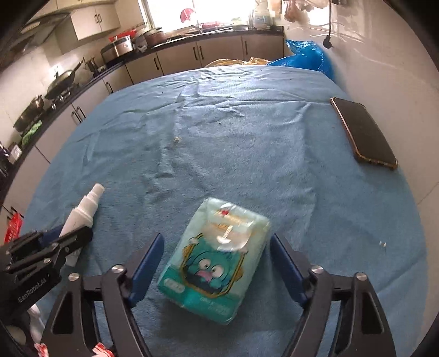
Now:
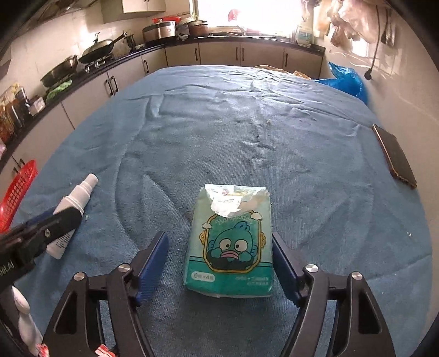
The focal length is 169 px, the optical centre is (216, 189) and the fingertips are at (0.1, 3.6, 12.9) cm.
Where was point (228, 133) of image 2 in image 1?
[133, 167]
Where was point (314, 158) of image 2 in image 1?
[222, 173]
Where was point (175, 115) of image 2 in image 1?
[100, 156]
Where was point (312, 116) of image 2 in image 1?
[239, 112]
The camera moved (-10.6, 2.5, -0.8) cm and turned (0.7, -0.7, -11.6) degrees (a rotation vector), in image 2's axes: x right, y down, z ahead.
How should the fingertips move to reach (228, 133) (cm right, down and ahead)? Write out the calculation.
Same point in image 1: (133, 167)
Lens distortion: too large to triangulate
Depth ≈ 19.9 cm
Right of the camera ≈ 1.5 cm
Down from the camera ≈ -6.9 cm
Offset = (right, down, depth) − fingertips = (1.5, -6.9, 19.9) − (0.1, 3.6, 12.9) = (1.4, -10.5, 7.0) cm
Between the fingers? no
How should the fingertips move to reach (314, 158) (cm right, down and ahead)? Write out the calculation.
Same point in image 1: (222, 173)
Lens distortion: too large to triangulate
Depth ≈ 17.2 cm
Right of the camera ≈ 11.5 cm
Down from the camera ≈ -3.6 cm
Offset = (right, down, depth) − fingertips = (11.5, -3.6, 17.2) − (0.1, 3.6, 12.9) = (11.4, -7.2, 4.3) cm
Between the fingers? no
